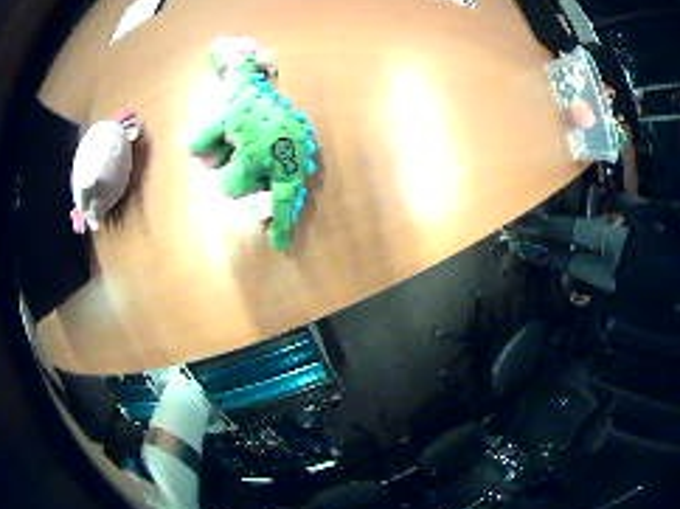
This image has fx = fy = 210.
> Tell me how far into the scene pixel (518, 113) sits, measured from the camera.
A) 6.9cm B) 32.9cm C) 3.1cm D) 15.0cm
B
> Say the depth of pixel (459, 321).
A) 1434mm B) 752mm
A
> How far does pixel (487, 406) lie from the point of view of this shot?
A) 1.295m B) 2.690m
A
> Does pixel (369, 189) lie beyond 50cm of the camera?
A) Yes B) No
B
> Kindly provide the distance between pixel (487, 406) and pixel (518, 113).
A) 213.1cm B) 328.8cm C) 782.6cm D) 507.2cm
A
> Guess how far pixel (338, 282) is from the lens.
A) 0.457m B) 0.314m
B
